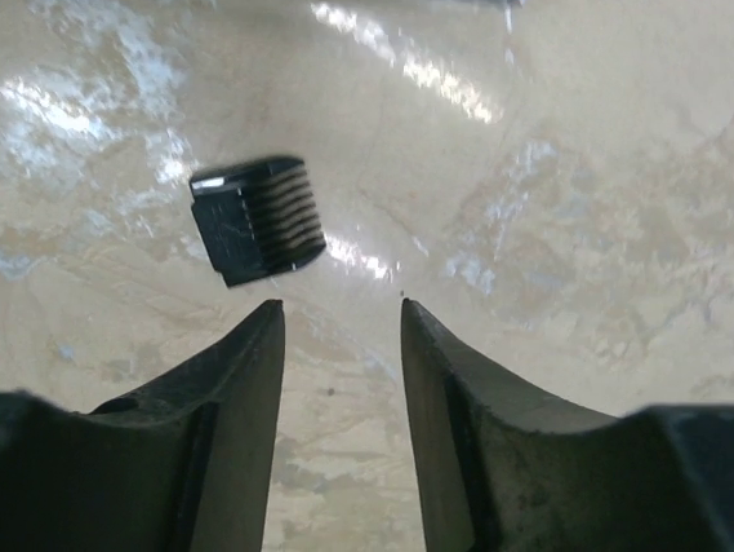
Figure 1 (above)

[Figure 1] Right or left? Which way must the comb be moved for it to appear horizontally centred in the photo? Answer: right
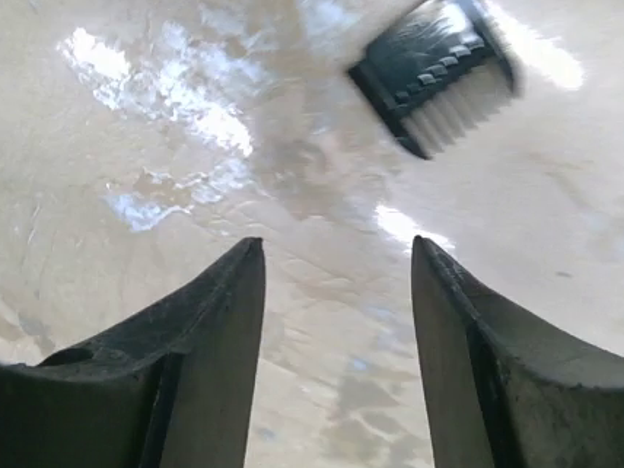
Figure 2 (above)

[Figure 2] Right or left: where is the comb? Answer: right
